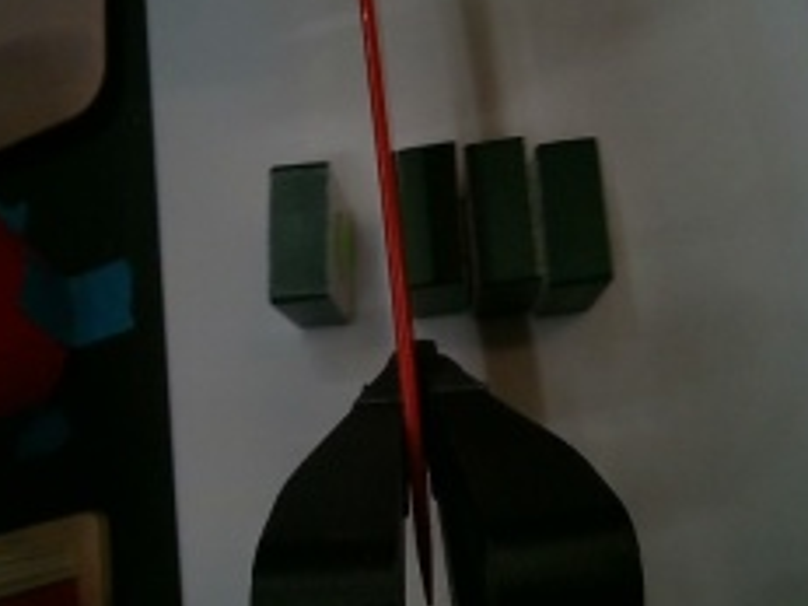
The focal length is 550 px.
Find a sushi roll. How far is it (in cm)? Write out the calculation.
Location: (477, 232)
Edge pixels: (472, 229), (534, 225)
Size in pixels = √((534 - 472)² + (229 - 225)²) = 62 px
Actual size ≈ 1.9 cm
Distance = focal length × actual size / size in pixels = 550 × 1.9 / 62 = 16.9 cm
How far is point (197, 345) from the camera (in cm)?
21.1
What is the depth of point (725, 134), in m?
0.20
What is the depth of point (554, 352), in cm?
19.3
